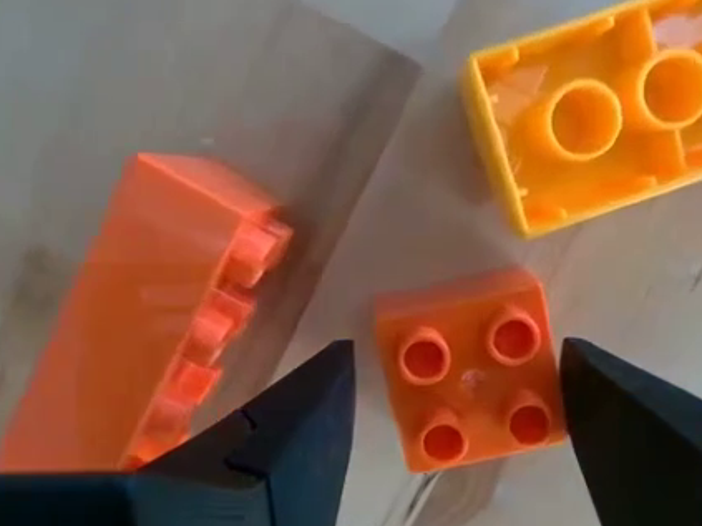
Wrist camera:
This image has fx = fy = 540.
To slide the upturned yellow-orange block near x=676, y=93 horizontally in the image until it touches the long orange block near x=145, y=317, which way does the upturned yellow-orange block near x=676, y=93 move, right or left?
a. left
b. right
a. left
Moving your eyes upward from the bottom of the picture, which do you hit first: the long orange block near x=145, y=317 or the upturned yellow-orange block near x=676, y=93?
a. the upturned yellow-orange block
b. the long orange block
b. the long orange block
In a top-to-bottom list of what's in the photo, would the upturned yellow-orange block near x=676, y=93 be placed after the small square orange block near x=472, y=384?
a. yes
b. no
b. no
Starting your eye at the upturned yellow-orange block near x=676, y=93 in the image and moving it to the long orange block near x=145, y=317, does your gaze move right or left?
a. left
b. right
a. left
If you kept only the pixel columns with index above width / 2, would the small square orange block near x=472, y=384 still be visible?
a. no
b. yes
b. yes
